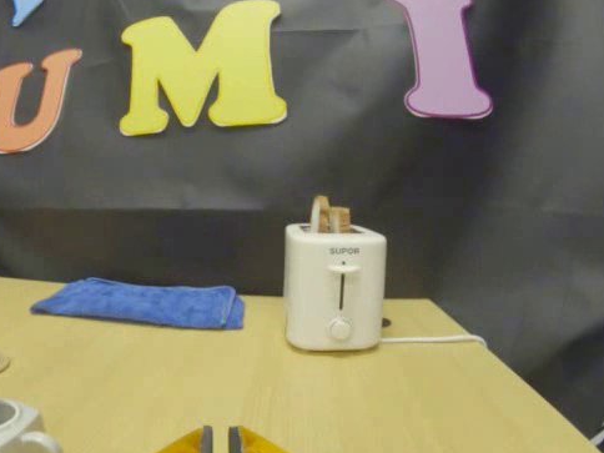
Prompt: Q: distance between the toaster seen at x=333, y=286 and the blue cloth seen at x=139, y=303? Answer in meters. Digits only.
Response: 0.33

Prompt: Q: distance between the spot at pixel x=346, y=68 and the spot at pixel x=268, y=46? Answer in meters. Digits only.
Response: 0.16

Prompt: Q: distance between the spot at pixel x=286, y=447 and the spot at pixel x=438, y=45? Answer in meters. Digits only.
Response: 0.68

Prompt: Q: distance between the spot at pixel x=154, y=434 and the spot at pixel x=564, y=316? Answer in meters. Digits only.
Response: 0.69

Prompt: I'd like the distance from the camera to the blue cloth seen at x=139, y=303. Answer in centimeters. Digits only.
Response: 59

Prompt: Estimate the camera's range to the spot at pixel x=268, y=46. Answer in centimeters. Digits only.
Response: 69

